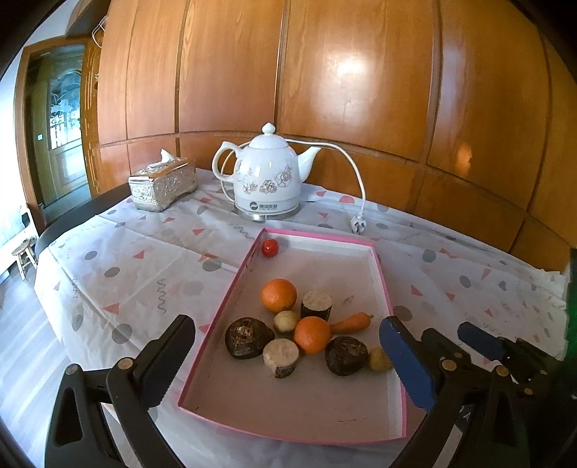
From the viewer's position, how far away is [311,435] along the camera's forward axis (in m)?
0.14

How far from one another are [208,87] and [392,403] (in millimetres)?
798

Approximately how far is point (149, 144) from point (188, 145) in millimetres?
234

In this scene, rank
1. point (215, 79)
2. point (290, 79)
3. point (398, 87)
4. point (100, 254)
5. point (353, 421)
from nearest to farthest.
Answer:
1. point (353, 421)
2. point (100, 254)
3. point (398, 87)
4. point (290, 79)
5. point (215, 79)

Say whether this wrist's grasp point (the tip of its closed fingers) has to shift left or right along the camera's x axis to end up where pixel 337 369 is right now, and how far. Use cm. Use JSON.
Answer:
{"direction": "right", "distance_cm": 4.8}

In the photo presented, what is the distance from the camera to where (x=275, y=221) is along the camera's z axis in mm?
435

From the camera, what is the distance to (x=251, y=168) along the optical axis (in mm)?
406

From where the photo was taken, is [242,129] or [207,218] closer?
[207,218]

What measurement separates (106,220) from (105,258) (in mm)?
195

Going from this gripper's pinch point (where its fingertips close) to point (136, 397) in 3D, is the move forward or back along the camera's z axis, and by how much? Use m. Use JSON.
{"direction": "back", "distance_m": 0.084}

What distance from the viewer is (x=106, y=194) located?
0.59 m

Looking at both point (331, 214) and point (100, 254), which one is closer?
point (100, 254)

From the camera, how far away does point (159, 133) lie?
64.4cm

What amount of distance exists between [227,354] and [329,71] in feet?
1.93

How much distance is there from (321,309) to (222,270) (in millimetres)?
161

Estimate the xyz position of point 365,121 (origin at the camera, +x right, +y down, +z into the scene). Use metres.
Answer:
(0.185, -0.304, 0.434)

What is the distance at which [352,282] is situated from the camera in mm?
309

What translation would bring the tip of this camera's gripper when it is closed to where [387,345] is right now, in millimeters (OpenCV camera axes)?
(49, 11, -38)

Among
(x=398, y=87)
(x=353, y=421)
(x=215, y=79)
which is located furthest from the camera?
(x=215, y=79)

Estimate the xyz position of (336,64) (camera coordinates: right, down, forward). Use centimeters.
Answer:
(11.6, -44.0, 37.3)

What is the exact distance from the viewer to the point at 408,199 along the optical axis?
49.1cm

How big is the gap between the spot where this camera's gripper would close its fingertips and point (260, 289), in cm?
15.9

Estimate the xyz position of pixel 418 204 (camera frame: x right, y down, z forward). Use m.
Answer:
(0.336, -0.119, 0.485)

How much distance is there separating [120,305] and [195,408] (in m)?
0.18

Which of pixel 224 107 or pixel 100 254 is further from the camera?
pixel 224 107

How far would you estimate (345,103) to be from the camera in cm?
42.5

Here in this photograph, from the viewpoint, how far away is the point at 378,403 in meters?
0.16
